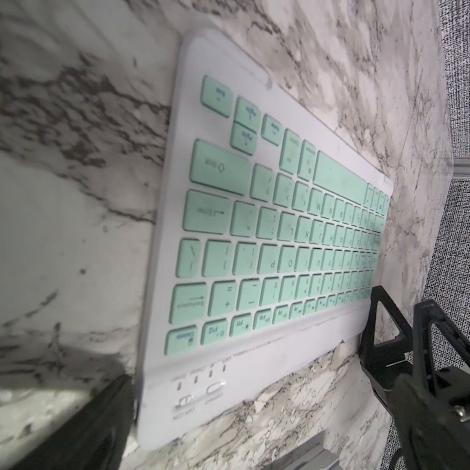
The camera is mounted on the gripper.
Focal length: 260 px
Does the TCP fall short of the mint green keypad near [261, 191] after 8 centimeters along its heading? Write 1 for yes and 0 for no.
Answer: 0
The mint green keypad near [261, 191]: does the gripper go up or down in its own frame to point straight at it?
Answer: up
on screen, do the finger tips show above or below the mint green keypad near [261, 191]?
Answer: below
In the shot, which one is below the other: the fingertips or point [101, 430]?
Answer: point [101, 430]
